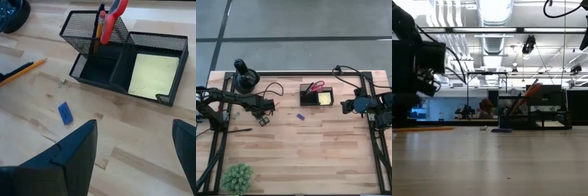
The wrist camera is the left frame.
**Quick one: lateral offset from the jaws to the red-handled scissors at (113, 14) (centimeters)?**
Left: 2.3 centimeters

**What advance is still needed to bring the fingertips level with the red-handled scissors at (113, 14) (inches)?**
6.8 inches

